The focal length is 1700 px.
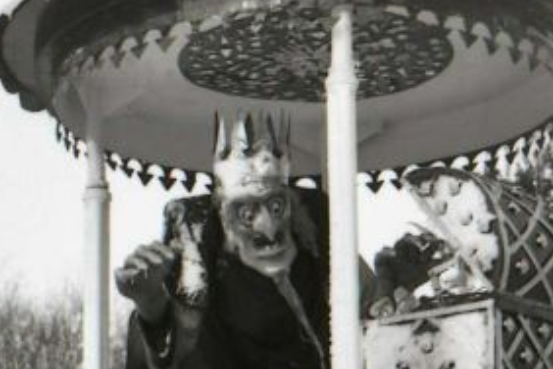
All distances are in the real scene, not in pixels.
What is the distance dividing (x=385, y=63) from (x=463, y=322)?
205cm

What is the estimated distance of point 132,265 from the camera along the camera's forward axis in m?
7.44

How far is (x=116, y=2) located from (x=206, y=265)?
1658mm

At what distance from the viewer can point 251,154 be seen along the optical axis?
298 inches

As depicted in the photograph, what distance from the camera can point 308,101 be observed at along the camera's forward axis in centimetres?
840

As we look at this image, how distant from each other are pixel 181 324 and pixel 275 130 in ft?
3.30

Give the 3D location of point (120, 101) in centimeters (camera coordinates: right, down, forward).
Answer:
(-76, -40, 830)

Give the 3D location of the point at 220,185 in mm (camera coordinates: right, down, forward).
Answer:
(-253, 5, 7719)

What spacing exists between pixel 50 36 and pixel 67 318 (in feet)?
64.0

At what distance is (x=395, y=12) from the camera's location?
261 inches

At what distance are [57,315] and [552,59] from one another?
20.2 meters

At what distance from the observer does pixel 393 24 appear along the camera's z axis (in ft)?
24.3

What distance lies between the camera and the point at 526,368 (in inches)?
243

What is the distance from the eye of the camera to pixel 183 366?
7.83m

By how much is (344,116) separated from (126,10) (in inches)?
41.9

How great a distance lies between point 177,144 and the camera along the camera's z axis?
871 centimetres

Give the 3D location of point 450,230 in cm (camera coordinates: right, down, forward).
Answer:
(63, 17, 621)

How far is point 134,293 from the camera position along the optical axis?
24.7 feet
